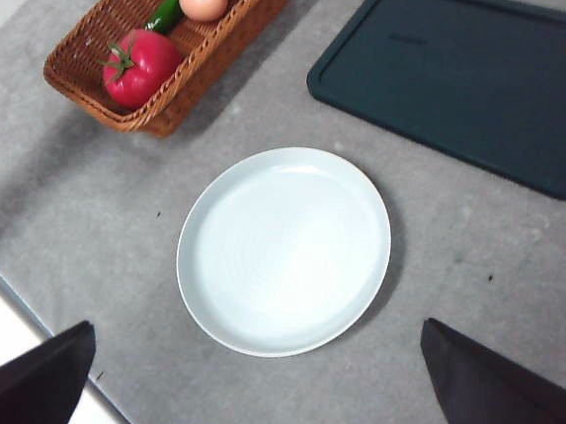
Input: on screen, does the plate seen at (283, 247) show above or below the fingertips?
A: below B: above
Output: B
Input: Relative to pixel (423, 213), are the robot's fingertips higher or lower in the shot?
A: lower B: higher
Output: A
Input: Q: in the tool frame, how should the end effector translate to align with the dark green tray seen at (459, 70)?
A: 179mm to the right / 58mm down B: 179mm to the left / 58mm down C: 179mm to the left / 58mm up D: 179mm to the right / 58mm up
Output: D
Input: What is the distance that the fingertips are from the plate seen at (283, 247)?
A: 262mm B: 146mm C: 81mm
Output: A
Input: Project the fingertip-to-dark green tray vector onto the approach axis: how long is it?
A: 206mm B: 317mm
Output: B
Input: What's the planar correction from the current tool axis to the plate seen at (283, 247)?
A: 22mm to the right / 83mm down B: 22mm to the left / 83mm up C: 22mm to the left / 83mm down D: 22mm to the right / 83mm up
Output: A
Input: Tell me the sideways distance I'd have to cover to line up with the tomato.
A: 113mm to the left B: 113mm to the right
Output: A
